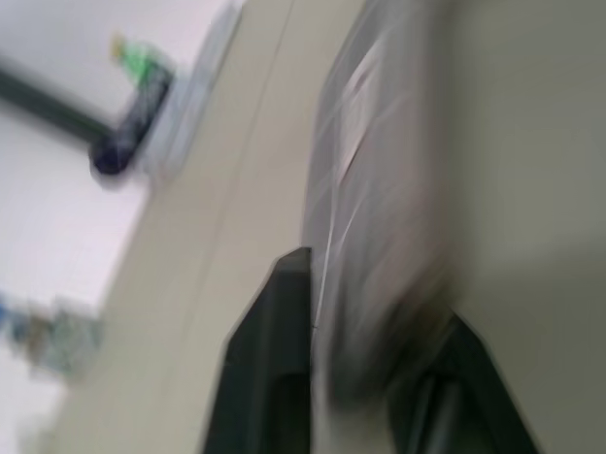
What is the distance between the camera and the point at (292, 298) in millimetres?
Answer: I'd estimate 68 millimeters.
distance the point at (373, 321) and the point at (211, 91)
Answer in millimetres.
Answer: Close to 592 millimeters.
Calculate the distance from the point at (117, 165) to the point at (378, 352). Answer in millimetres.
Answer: 554 millimeters
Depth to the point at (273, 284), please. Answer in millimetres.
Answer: Looks like 71 millimeters.
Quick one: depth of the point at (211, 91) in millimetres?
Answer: Approximately 591 millimeters.
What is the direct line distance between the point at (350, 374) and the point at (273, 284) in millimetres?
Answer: About 22 millimeters.
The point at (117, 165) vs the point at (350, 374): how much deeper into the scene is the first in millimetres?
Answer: My estimate is 466 millimeters.
